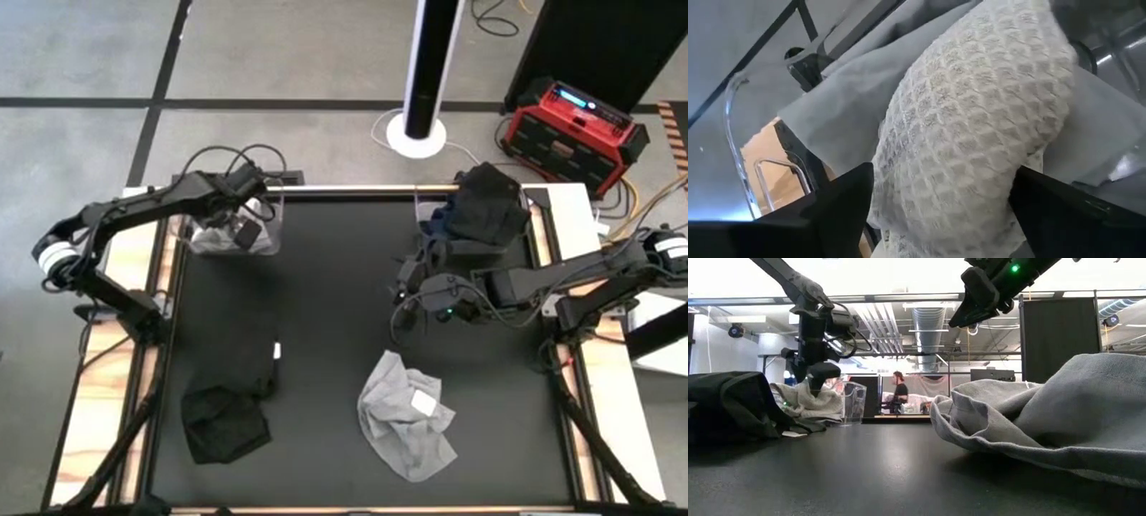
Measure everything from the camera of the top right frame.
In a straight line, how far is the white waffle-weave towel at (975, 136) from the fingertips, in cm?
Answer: 3.0 cm in a straight line.
